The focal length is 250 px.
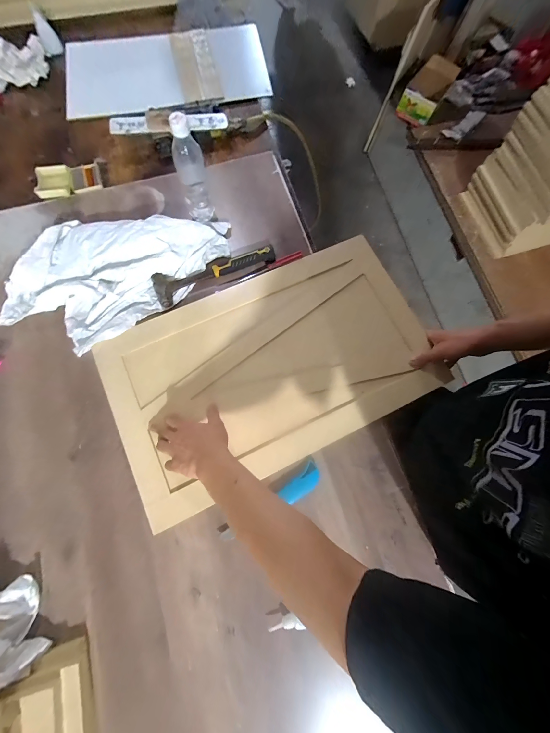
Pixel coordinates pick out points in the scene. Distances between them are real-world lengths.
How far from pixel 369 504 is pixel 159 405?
0.45 metres

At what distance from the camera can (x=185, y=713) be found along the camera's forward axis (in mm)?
391

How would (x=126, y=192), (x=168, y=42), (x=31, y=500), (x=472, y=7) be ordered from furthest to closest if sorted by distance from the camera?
(x=472, y=7)
(x=168, y=42)
(x=126, y=192)
(x=31, y=500)

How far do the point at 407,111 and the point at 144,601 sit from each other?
218.0 centimetres

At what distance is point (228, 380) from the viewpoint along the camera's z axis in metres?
0.50

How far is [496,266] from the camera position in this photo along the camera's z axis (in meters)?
1.19

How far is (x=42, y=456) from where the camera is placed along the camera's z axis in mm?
480

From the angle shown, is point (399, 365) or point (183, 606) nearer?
point (183, 606)

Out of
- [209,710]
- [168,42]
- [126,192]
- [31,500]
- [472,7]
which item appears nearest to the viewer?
[209,710]

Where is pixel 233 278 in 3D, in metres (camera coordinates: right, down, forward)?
(-0.094, -0.201, 0.567)

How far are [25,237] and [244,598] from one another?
34.40 inches

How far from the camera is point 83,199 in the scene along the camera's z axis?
0.61m

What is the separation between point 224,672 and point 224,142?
111.4 cm

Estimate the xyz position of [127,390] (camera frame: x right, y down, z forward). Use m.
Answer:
(-0.291, 0.047, 0.492)

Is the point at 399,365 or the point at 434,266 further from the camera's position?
the point at 434,266

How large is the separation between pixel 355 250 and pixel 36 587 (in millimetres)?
867

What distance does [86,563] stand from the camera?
0.44 meters

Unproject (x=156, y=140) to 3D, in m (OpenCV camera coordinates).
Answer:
(-0.295, -0.565, 0.625)

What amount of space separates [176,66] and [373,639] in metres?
1.35

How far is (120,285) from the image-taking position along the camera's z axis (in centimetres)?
50.8

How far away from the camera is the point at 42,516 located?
17.73 inches

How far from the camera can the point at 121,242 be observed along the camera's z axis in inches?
19.75

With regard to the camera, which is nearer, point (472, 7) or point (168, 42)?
point (168, 42)
